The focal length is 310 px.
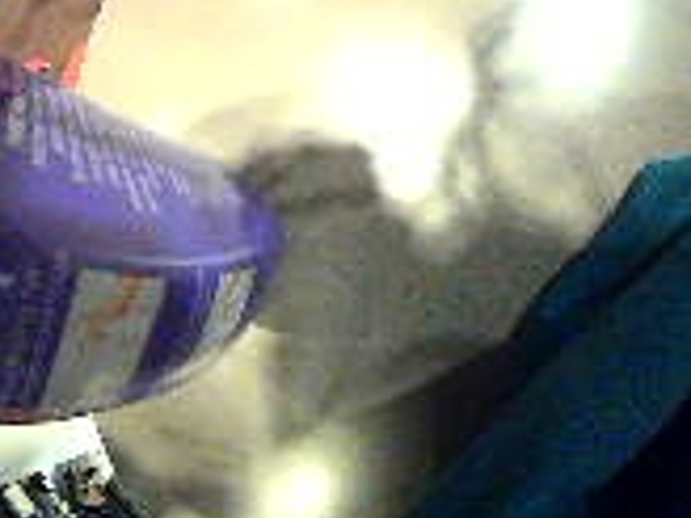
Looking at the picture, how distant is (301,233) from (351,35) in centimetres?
7.6

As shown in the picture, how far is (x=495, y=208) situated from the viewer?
97mm

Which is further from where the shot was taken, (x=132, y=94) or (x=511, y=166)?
(x=132, y=94)

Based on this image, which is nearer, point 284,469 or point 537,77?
point 537,77

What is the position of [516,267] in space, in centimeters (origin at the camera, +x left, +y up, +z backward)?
(-5.3, -0.5, -9.7)

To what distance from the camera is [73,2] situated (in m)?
1.003

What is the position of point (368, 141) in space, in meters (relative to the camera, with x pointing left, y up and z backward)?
(-0.009, 0.039, -0.102)

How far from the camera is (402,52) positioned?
98 millimetres

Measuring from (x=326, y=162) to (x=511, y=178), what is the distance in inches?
2.40

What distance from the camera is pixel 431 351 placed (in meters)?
0.103

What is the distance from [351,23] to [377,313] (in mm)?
105

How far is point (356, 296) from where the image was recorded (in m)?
0.106

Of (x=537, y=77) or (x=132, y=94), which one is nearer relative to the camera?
(x=537, y=77)

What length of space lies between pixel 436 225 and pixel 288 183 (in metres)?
0.051

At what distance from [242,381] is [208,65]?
0.133 meters

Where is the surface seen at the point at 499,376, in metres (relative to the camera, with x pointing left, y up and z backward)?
(-0.050, -0.039, -0.100)

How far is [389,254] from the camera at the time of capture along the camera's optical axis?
0.104 m

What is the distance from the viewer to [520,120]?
9.3 centimetres

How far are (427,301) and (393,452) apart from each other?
55 millimetres

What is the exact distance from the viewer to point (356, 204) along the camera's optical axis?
10.4cm

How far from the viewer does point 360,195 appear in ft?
0.340
